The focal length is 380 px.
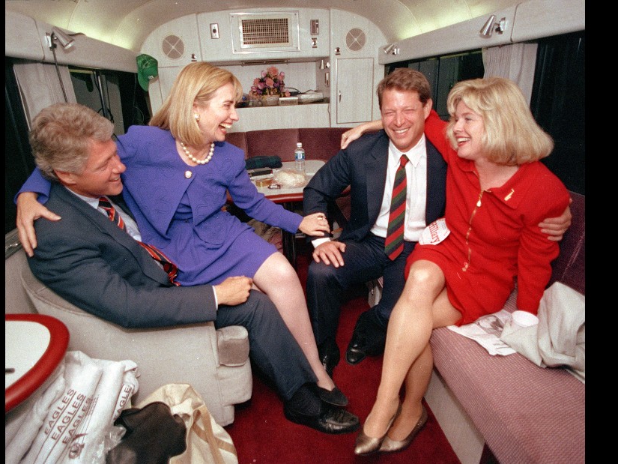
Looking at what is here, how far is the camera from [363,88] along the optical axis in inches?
234

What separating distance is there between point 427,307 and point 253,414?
3.58 ft

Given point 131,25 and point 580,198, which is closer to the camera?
point 580,198

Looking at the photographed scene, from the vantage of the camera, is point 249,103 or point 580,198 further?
point 249,103

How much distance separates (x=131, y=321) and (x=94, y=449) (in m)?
0.44

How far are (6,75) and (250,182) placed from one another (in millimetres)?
1829

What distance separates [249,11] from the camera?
526 centimetres

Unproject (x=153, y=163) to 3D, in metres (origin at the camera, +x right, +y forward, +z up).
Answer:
(-0.80, 1.92, 0.35)

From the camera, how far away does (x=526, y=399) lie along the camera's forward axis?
1.35m

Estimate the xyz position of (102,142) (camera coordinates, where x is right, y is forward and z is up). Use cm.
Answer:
(-85, 153, 37)

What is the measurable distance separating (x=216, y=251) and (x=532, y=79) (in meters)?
2.89

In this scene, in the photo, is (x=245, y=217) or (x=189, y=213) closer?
(x=189, y=213)

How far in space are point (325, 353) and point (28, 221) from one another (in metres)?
1.66

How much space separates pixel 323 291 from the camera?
2.16 m

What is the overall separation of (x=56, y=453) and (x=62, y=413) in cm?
11

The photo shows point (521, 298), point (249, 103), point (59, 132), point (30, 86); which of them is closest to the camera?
point (59, 132)

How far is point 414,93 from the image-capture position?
2022 mm

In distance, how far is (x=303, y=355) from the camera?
1.88 m

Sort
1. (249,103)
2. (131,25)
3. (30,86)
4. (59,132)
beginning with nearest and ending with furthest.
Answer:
(59,132) < (30,86) < (131,25) < (249,103)

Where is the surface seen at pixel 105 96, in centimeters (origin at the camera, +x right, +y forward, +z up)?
(-233, 426, 155)

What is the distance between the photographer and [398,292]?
2090 mm

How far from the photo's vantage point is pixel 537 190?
5.39 ft

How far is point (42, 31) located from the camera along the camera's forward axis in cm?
266
